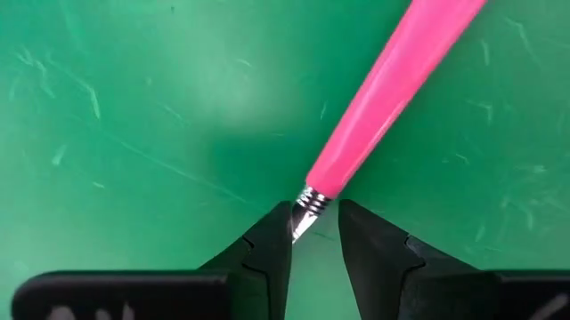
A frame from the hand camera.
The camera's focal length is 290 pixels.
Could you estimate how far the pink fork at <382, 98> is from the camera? Its depth is about 9.1 centimetres.
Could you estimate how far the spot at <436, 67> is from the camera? Its depth is about 9.8 centimetres.
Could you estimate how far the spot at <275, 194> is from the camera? Its depth is about 11.6 centimetres.
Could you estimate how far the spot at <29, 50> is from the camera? Its depth is about 11.4 centimetres.
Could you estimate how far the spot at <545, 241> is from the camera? Its depth is about 10.8 centimetres.
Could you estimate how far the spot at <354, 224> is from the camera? Its depth is about 8.7 centimetres.
